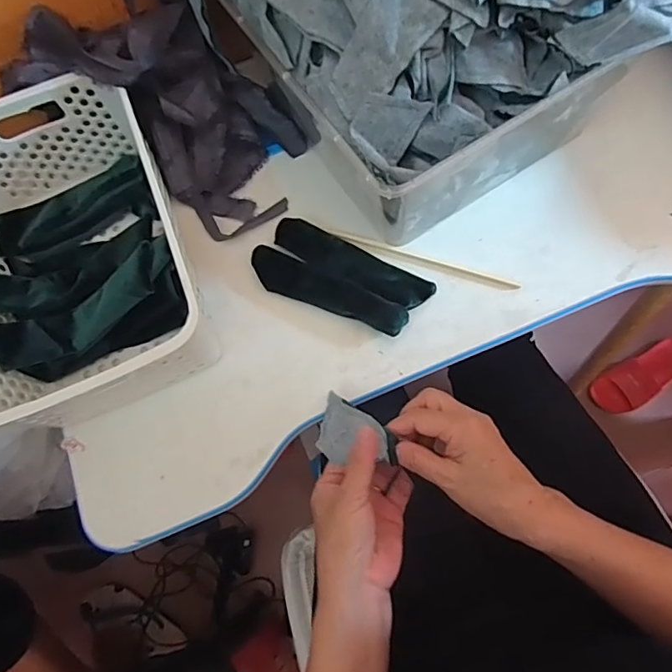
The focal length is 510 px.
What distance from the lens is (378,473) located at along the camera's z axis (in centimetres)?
44.5

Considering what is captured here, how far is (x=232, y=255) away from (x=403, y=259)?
0.574ft

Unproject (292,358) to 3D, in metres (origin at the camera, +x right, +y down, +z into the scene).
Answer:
(-0.043, 0.022, 0.507)

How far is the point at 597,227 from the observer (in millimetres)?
510

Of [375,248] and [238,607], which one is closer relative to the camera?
[375,248]

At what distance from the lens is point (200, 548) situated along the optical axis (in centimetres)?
105.1

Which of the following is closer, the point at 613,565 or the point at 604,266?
the point at 613,565

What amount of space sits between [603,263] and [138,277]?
440 mm

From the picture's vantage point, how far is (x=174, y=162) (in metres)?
0.557

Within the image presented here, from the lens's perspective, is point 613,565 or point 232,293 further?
point 232,293

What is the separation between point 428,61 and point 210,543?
97.8 cm

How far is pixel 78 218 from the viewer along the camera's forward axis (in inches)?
21.90

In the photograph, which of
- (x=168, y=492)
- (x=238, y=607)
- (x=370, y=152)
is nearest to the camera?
(x=370, y=152)

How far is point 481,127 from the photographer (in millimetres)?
421

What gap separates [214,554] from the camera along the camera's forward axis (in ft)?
3.484

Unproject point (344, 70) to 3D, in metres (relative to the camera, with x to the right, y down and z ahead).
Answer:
(0.007, -0.219, 0.419)

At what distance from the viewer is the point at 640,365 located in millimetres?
1052

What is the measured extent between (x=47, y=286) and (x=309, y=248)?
0.852ft

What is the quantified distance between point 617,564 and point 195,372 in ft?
1.249

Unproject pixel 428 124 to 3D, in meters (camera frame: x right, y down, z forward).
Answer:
(0.077, -0.175, 0.420)

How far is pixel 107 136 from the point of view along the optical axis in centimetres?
56.3

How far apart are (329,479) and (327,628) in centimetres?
10.4

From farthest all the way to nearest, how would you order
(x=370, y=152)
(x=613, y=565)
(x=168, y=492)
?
(x=168, y=492) → (x=370, y=152) → (x=613, y=565)
